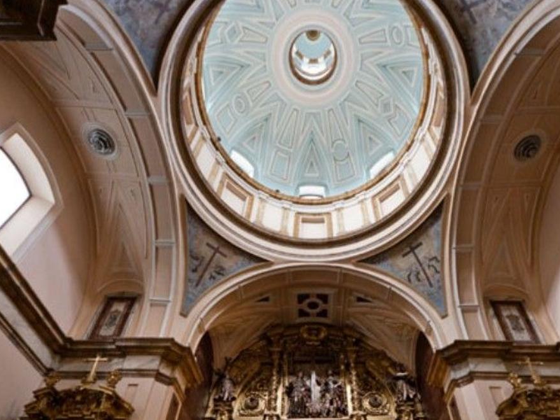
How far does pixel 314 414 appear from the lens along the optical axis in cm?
1201

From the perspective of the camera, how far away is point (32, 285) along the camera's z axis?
873 centimetres

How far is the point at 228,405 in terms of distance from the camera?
12.4 m

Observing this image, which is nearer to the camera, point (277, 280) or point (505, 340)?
point (505, 340)

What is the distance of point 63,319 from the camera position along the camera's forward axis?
31.9ft

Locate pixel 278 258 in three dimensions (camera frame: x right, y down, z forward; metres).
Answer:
(-0.02, 1.33, 11.63)

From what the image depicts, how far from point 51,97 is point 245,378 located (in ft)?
30.5

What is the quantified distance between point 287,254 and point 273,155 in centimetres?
626

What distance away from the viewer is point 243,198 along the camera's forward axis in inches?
526

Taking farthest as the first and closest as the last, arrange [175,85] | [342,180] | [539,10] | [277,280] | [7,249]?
1. [342,180]
2. [277,280]
3. [175,85]
4. [7,249]
5. [539,10]

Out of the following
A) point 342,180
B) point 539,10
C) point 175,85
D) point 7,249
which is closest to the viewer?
point 539,10

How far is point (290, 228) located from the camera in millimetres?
13025

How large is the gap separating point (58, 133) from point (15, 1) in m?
5.95

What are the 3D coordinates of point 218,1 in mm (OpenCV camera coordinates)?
(-1221, -4217, 8649)

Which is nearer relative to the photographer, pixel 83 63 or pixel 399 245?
pixel 83 63

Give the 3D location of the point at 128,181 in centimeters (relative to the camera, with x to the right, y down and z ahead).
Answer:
(-355, -67, 1033)

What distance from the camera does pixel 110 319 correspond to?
10396 millimetres

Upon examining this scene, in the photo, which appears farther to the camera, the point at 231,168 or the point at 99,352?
the point at 231,168

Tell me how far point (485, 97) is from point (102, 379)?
984cm

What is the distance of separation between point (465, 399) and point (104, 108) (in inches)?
374

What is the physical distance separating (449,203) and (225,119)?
9.36 metres

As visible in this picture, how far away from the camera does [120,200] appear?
415 inches

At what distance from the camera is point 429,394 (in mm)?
11576
